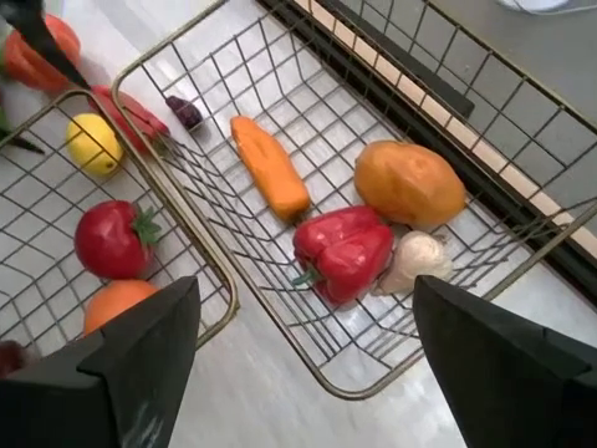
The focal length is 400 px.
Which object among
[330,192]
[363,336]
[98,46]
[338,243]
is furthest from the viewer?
[98,46]

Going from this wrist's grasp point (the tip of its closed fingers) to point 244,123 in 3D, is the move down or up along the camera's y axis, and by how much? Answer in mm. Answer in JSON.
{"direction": "up", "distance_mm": 114}

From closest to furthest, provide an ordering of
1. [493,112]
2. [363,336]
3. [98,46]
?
[363,336] → [98,46] → [493,112]

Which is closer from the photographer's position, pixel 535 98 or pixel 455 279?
pixel 455 279

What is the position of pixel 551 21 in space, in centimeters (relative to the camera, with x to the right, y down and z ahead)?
(83.9, -67.3, 141.5)

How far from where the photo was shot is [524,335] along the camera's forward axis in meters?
0.074

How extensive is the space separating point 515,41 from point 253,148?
1.396 metres

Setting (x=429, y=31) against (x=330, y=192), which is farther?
(x=429, y=31)

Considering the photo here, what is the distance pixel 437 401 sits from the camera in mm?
327

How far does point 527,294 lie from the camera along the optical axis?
0.347 m

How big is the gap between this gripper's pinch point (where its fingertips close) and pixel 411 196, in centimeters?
23.0

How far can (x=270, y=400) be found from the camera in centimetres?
33.7

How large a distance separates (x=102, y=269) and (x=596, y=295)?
15.76 inches

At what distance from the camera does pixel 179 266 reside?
0.379 m

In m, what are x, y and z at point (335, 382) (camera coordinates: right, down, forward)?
(0.030, 0.131, 0.338)

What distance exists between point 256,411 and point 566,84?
1.458 metres

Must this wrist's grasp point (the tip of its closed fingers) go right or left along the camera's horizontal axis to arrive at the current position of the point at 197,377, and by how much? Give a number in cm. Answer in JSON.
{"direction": "left", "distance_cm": 9.1}

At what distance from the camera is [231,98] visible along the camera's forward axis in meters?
0.404

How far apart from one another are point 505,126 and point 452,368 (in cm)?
139.6

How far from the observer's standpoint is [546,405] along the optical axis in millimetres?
66

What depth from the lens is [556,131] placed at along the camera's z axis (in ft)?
4.236

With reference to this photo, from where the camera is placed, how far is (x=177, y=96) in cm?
44.3

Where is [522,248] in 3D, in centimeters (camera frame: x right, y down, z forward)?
(19.0, 2.1, 36.0)

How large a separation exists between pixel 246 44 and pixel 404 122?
0.199 metres

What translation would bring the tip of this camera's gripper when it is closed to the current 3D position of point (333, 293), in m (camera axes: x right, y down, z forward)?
(0.023, 0.033, 0.204)

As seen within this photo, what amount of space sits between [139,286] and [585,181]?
133.1cm
